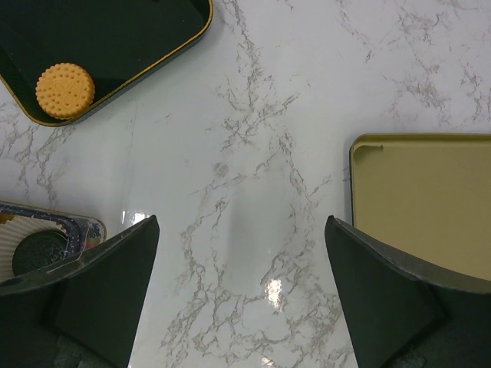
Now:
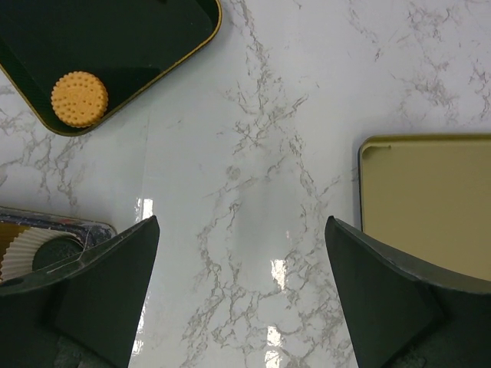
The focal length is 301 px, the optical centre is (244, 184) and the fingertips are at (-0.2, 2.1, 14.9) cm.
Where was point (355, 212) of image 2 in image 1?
[346, 212]
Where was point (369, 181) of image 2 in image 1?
[361, 181]
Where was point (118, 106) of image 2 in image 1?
[103, 97]
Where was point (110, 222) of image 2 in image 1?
[96, 217]
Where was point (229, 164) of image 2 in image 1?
[217, 161]
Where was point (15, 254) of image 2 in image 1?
out of view
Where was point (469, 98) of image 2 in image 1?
[460, 100]
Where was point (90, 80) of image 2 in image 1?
[76, 71]
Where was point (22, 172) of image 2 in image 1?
[2, 164]
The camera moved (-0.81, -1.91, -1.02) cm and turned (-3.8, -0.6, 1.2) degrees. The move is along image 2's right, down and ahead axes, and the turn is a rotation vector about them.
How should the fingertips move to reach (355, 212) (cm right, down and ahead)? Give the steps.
Match in image 1: (346, 212)
Lens distortion: small
Without the rotation = (346, 212) rotated by (3.8, 0.6, -1.2) degrees = (349, 190)
Parallax in y = 190 - 212 = -22 px
Pixels from centre = 190 - 184 = 6 px
Depth = (focal length · move down - pixels from centre · move ahead) / parallax = (301 · (-1.91) - 6 · (-1.02)) / (-22) = (-574.91 - (-6.12)) / (-22) = -568.79 / (-22) = 25.9 cm
Right of the camera = (x - centre x) · depth / focal length = (355 - 244) · 25.9 / 301 = 9.6 cm
Down from the camera = (y - centre y) · depth / focal length = (212 - 184) · 25.9 / 301 = 2.4 cm
From the fingertips = (right, down, depth) - fingertips = (9.6, 2.4, 25.9) - (-0.2, 2.1, 14.9) = (9.8, 0.3, 11.0) cm
If I closed now, would that point be between the fingertips? no
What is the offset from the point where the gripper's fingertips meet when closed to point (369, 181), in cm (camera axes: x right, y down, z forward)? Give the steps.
Match in image 1: (361, 181)
Lens distortion: small
Without the rotation = (361, 181) rotated by (3.8, 0.6, -1.2) degrees = (365, 158)
Parallax in y = 158 - 181 = -23 px
Pixels from centre = 158 - 184 = -26 px
Depth = (focal length · move down - pixels from centre · move ahead) / parallax = (301 · (-1.91) - (-26) · (-1.02)) / (-23) = (-574.91 - 26.52) / (-23) = -601.43 / (-23) = 26.1 cm
Right of the camera = (x - centre x) · depth / focal length = (369 - 244) · 26.1 / 301 = 10.8 cm
Down from the camera = (y - centre y) · depth / focal length = (181 - 184) · 26.1 / 301 = -0.3 cm
From the fingertips = (right, down, depth) - fingertips = (10.8, -0.3, 26.1) - (-0.2, 2.1, 14.9) = (11.0, -2.4, 11.2) cm
If I closed now, would that point be between the fingertips? no
